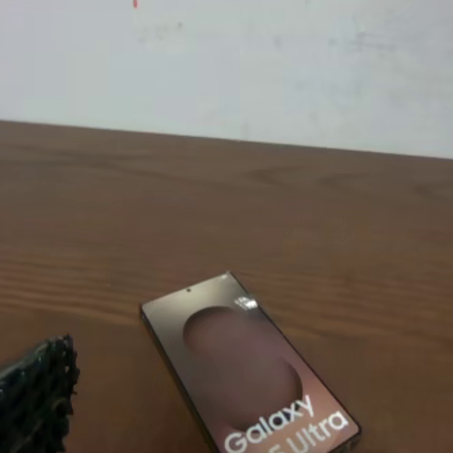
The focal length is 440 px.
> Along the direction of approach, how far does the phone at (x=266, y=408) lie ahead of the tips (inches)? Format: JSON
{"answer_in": 4.3}
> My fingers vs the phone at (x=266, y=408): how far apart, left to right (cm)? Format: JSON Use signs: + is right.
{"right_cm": -1.2}
